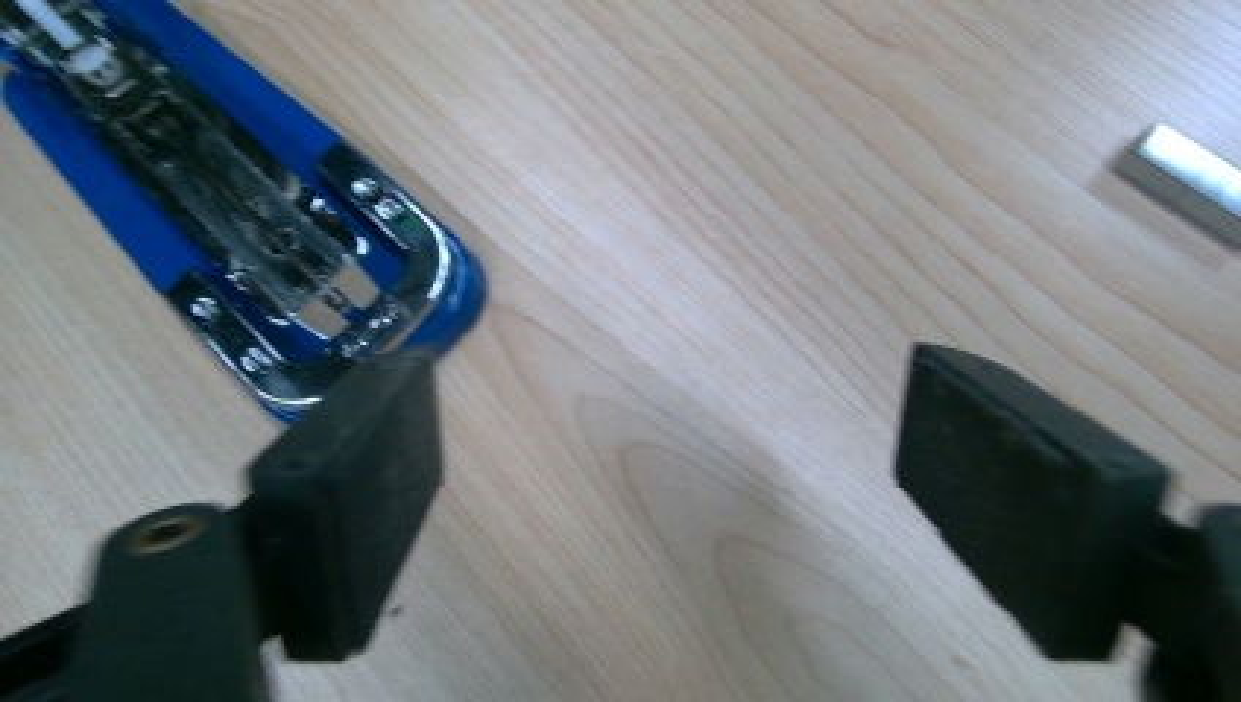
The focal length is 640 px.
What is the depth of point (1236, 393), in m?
0.15
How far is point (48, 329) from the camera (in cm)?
15.3
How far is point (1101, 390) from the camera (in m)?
0.15
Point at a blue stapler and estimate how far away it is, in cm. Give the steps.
Position in the image: (311, 270)
Edge pixels: (137, 262), (296, 102)
Apparent size = sqrt((296 - 137)^2 + (262 - 102)^2) = 226 px
Physical size ≈ 5.3 cm
Distance from the camera = focal length * physical size / apparent size = 640 * 5.3 / 226 = 15.0 cm
